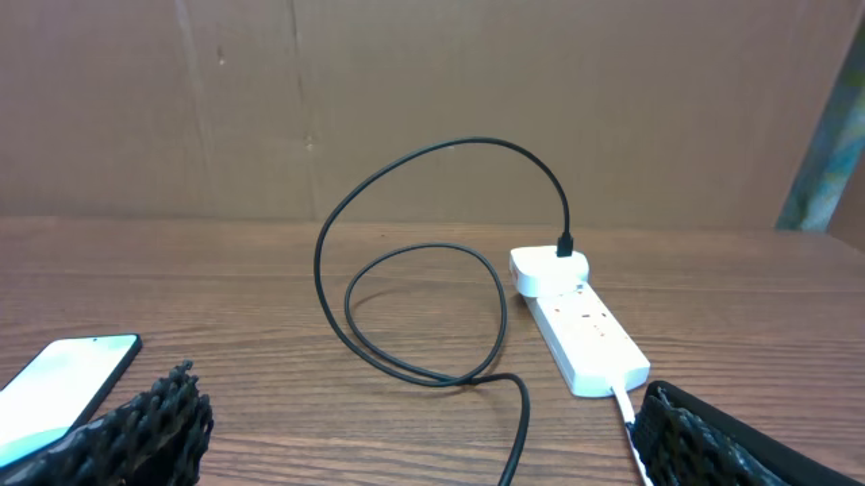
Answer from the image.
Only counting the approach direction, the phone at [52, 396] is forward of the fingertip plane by 17.2 cm.
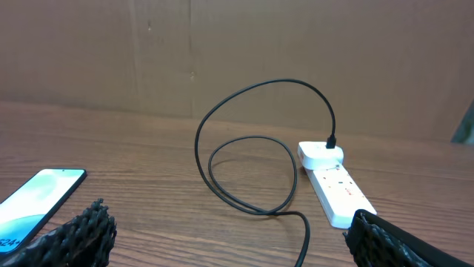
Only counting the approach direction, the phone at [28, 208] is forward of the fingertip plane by 17.5 cm.
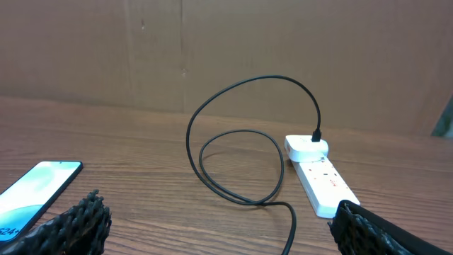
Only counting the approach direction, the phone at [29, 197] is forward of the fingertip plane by 17.8 cm.
